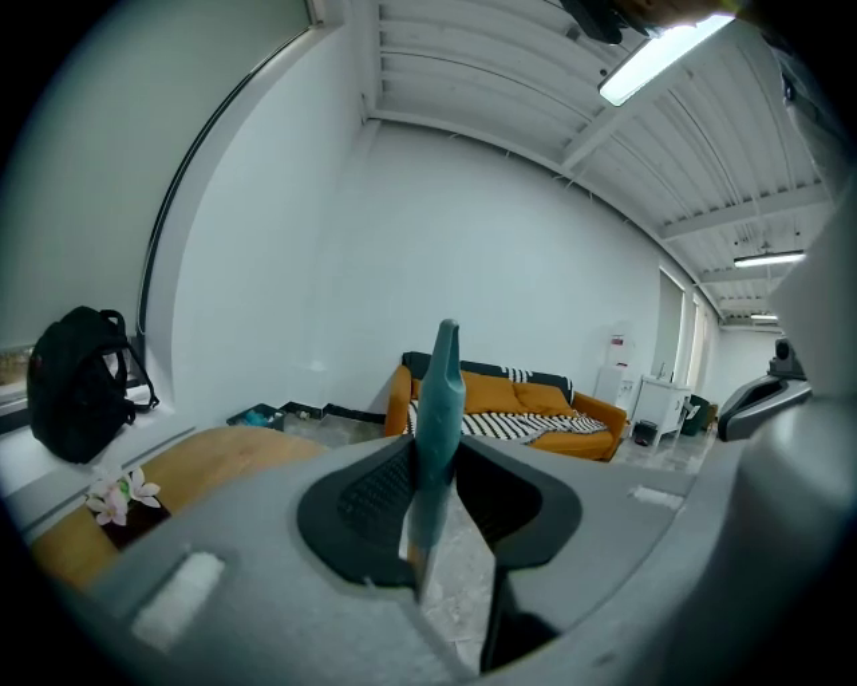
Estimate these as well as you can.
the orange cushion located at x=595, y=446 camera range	101.3 centimeters
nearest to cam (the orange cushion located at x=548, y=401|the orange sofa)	The orange sofa
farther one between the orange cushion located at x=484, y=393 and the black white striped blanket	The orange cushion
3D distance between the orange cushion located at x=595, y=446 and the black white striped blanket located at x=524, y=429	55.5 centimeters
